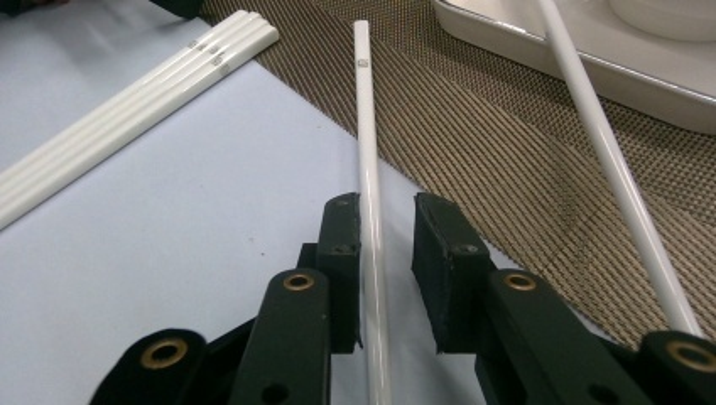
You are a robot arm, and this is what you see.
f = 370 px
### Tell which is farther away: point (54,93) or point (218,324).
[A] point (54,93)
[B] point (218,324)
A

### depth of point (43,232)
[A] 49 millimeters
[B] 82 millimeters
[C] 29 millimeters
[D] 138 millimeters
D

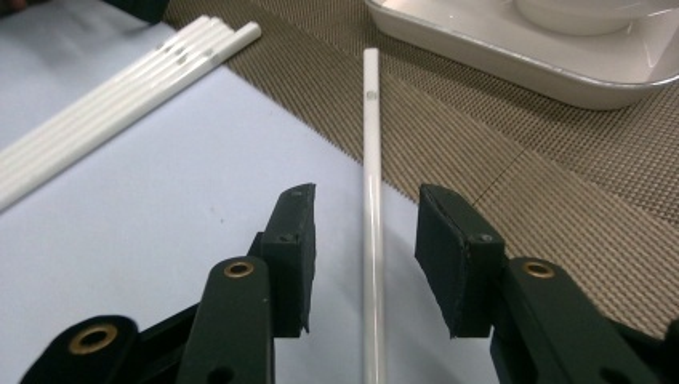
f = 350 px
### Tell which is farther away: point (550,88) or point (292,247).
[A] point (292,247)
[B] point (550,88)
B

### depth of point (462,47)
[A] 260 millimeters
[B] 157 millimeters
B

